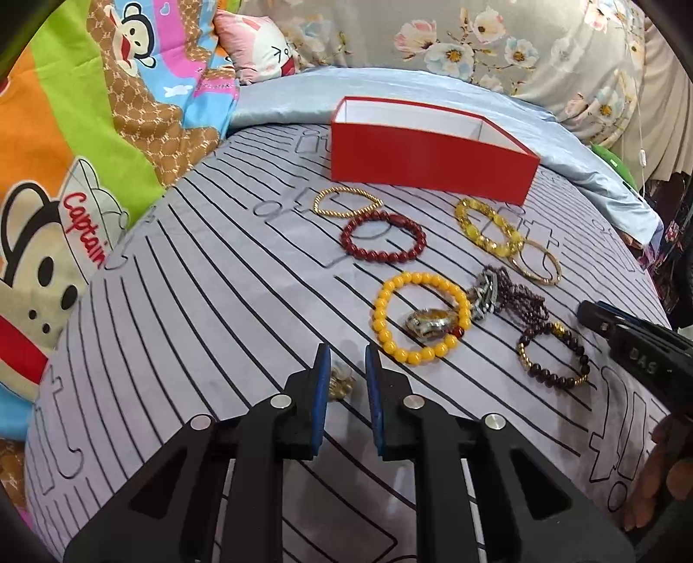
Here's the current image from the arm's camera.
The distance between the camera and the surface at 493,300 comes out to 15.5 centimetres.
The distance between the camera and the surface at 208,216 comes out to 21.9 centimetres.
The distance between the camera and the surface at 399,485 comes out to 9.3 centimetres.
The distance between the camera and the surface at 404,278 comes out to 17.1 centimetres.
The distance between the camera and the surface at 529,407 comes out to 11.5 centimetres.
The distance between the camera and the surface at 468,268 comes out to 18.5 centimetres.
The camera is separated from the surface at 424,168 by 24.4 centimetres.
